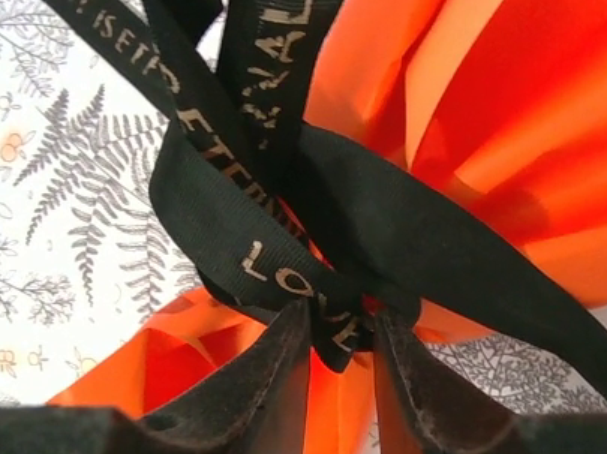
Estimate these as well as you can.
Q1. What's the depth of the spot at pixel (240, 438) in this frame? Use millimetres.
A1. The spot at pixel (240, 438) sits about 68mm away.

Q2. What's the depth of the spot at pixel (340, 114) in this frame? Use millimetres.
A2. The spot at pixel (340, 114) sits about 168mm away.

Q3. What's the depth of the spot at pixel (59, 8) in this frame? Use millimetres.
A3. The spot at pixel (59, 8) sits about 280mm away.

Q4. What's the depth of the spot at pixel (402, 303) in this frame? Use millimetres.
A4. The spot at pixel (402, 303) sits about 152mm away.

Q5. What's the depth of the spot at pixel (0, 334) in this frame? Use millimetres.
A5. The spot at pixel (0, 334) sits about 270mm away.

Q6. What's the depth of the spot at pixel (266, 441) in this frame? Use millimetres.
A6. The spot at pixel (266, 441) sits about 84mm away.

